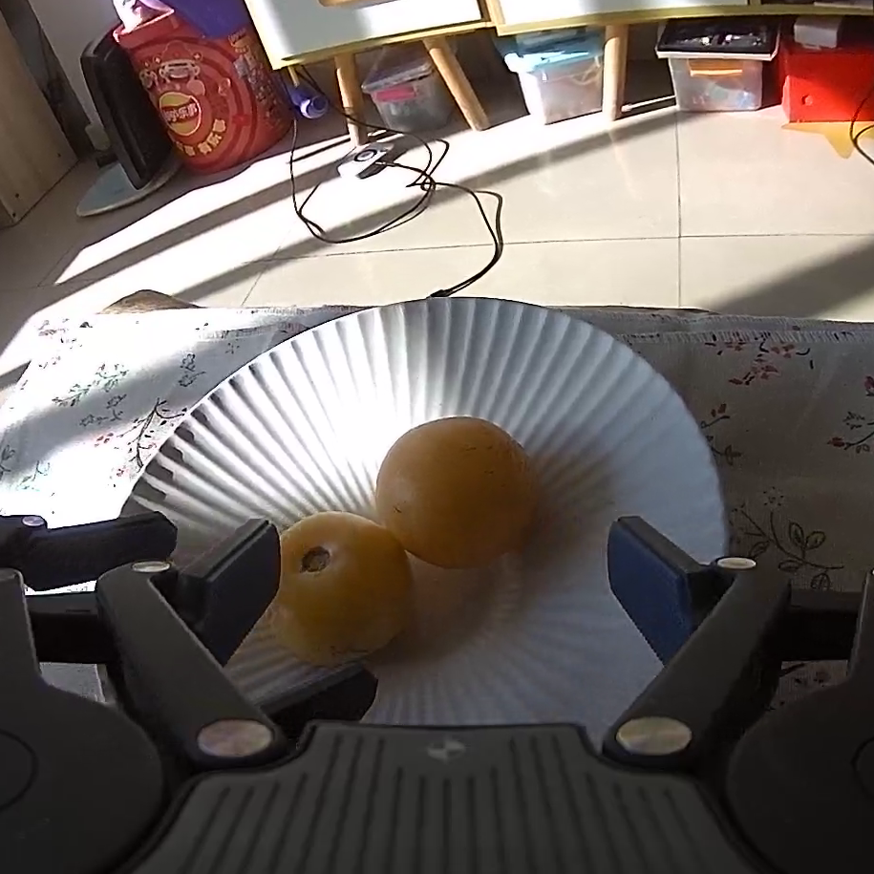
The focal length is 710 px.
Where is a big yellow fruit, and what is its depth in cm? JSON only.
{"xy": [457, 490], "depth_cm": 20.7}
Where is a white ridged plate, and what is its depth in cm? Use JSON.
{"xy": [531, 636], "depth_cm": 20.1}
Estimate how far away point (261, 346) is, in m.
0.334
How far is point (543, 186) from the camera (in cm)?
97.5
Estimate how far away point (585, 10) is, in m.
0.911
